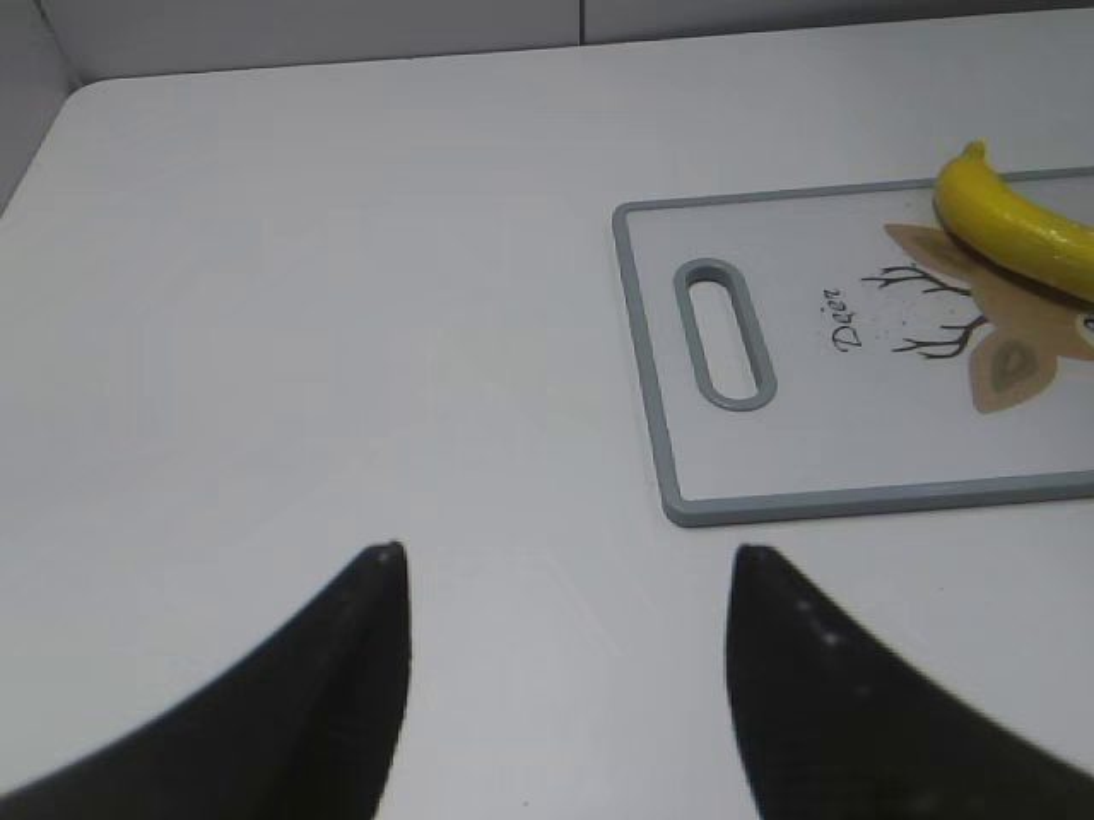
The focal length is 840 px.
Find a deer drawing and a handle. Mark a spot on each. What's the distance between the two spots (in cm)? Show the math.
Deer drawing: at (1043, 325), depth: about 44.3 cm
Handle: at (715, 272), depth: about 48.0 cm
Gap in the image plane: about 16.7 cm
Depth gap = 48.0 - 44.3 = 3.7 cm
Total distance = sqrt(gap in the image plane^2 + depth gap^2) = sqrt(16.7^2 + 3.7^2) = 17.1 cm
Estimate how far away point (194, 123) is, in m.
0.60
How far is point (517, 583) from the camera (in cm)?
36.5
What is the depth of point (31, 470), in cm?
41.3
